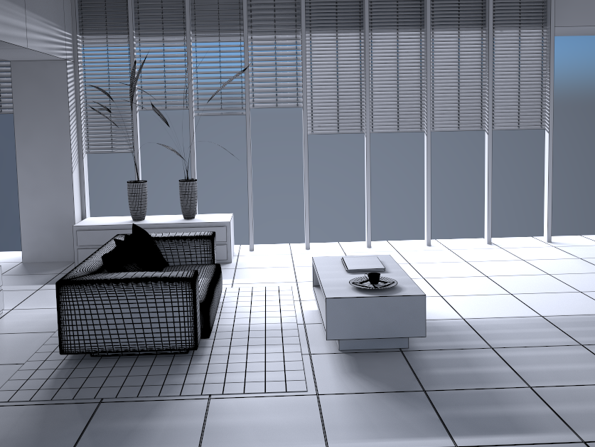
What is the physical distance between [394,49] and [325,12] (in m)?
0.90

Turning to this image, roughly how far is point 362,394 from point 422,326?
77 cm

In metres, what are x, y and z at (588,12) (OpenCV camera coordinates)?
(3.51, -2.54, 7.42)

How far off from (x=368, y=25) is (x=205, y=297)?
4.04 meters

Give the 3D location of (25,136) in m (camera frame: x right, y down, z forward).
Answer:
(-2.98, -0.95, 6.76)

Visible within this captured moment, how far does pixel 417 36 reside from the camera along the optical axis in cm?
718

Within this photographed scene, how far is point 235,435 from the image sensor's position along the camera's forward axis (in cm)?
316

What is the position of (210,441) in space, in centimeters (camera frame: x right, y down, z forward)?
(-42, 105, 311)

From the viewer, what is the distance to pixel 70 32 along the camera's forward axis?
6.79m

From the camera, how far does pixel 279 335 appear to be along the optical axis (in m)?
4.54

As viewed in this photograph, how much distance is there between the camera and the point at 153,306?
13.2ft

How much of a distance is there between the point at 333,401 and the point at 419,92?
4686 mm

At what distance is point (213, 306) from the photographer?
451 centimetres

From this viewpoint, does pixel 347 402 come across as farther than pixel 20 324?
No

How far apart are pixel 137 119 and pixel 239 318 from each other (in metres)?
3.20

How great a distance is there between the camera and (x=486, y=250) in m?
7.15

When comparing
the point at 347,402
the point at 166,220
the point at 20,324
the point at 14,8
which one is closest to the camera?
the point at 347,402

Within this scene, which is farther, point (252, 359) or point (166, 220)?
point (166, 220)

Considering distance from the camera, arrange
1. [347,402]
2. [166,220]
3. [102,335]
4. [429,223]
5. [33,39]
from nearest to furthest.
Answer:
[347,402] → [102,335] → [33,39] → [166,220] → [429,223]

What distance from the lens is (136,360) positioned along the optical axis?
4124 millimetres

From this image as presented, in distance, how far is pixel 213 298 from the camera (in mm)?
4574

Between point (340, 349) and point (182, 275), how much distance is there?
1.15m

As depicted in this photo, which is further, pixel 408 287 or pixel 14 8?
pixel 14 8
